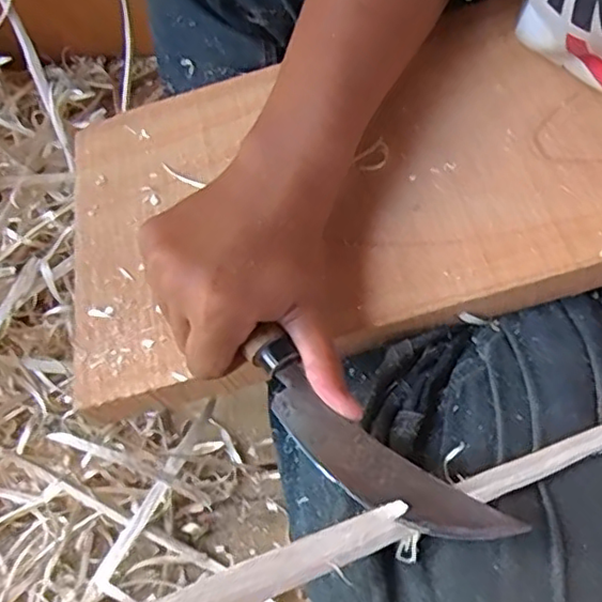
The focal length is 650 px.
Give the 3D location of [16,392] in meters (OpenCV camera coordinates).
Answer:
(-0.205, 0.064, 0.487)

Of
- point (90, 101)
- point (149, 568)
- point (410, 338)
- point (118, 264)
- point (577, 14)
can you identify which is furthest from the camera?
point (90, 101)

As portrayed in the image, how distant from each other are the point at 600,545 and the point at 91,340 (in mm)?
264

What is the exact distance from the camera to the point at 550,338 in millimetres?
323

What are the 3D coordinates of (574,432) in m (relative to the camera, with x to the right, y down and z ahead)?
(0.122, 0.058, 0.296)

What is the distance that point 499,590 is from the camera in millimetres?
260

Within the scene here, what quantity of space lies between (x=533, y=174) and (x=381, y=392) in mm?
147

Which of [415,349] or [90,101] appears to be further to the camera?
[90,101]

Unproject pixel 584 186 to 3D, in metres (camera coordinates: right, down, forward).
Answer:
(0.151, -0.061, 0.337)

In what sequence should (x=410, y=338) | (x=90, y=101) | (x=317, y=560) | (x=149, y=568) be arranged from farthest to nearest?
(x=90, y=101) > (x=149, y=568) > (x=410, y=338) > (x=317, y=560)

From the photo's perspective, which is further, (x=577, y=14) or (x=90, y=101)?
(x=90, y=101)

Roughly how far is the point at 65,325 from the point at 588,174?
0.39 metres

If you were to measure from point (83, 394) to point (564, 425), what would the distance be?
0.24 metres

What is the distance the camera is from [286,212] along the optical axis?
30.7 centimetres

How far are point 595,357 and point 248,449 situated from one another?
0.27m

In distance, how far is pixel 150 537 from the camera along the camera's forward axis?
468 millimetres

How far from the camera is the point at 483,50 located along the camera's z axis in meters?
0.39

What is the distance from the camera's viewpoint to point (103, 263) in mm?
382

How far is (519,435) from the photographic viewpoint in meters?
0.29

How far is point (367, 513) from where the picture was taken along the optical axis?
25.7 cm

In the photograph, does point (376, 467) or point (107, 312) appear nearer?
point (376, 467)

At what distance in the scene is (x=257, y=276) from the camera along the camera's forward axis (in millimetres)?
291

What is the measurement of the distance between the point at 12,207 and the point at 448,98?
1.208 ft
